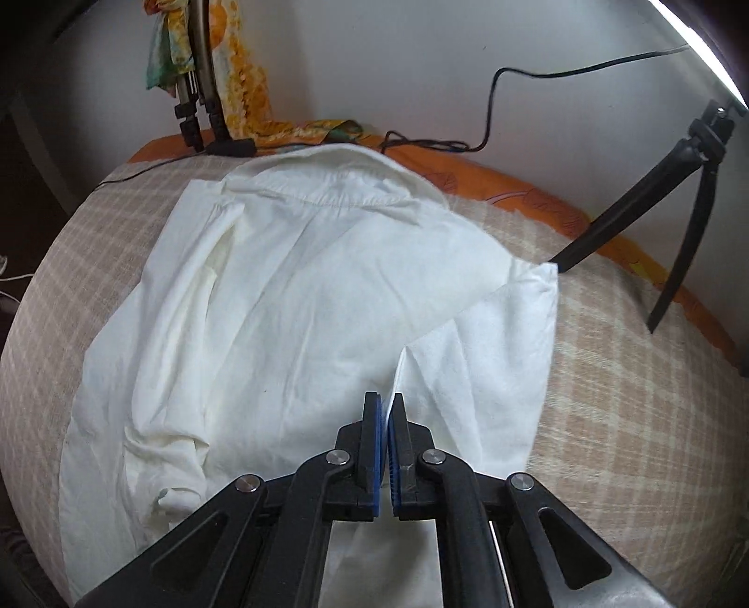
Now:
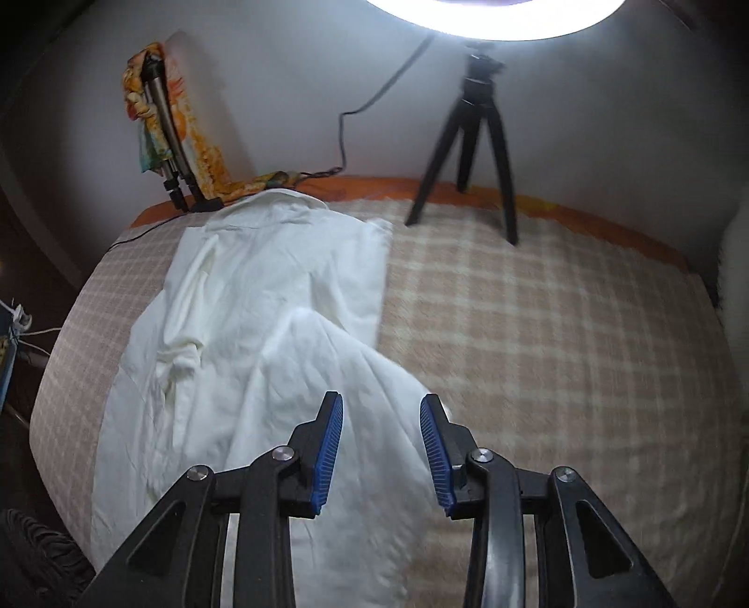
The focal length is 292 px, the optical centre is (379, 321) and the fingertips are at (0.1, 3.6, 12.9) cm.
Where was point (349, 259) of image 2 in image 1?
[494, 343]
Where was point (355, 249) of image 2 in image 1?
[504, 319]
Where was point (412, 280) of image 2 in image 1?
[566, 376]
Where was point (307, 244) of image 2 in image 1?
[423, 272]
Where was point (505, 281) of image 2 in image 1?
[646, 389]
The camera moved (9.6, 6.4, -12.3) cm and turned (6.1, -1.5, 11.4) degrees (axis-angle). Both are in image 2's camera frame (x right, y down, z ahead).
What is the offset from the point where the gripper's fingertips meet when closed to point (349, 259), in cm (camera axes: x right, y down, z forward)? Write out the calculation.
Same point in image 1: (494, 343)
Lens distortion: small
Corrected for the turn = (494, 343) rotated by (-6.1, 1.5, -11.4) degrees = (509, 350)
Shift in x = 509 − 349 = 160 px
Pixels from centre = 509 − 379 = 130 px
Depth = (focal length × move right − pixels from centre × move ahead) / shift = (292 × 9.6 − 130 × (-12.3)) / 160 = (2803.2 − (-1599)) / 160 = 4402.2 / 160 = 27.5 cm
Right of the camera = (x − centre x) × depth / focal length = (349 − 379) × 27.5 / 292 = -2.8 cm
Down from the camera = (y − centre y) × depth / focal length = (259 − 321) × 27.5 / 292 = -5.8 cm
From the fingertips = (right, down, depth) − fingertips = (-2.8, -5.8, 27.5) − (0.1, 3.6, 12.9) = (-2.9, -9.4, 14.6) cm
Between the fingers? no
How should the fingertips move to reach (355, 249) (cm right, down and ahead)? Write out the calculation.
Same point in image 1: (504, 319)
Lens distortion: small
Corrected for the turn = (504, 319) rotated by (-6.1, 1.5, -11.4) degrees = (513, 324)
Shift in x = 513 − 355 = 158 px
Pixels from centre = 513 − 379 = 134 px
Depth = (focal length × move right − pixels from centre × move ahead) / shift = (292 × 9.6 − 134 × (-12.3)) / 158 = (2803.2 − (-1648.2)) / 158 = 4451.4 / 158 = 28.2 cm
Right of the camera ≈ -2.4 cm
Down from the camera ≈ -7.1 cm
From the fingertips = (right, down, depth) − fingertips = (-2.4, -7.1, 28.2) − (0.1, 3.6, 12.9) = (-2.5, -10.7, 15.3) cm
Between the fingers? no
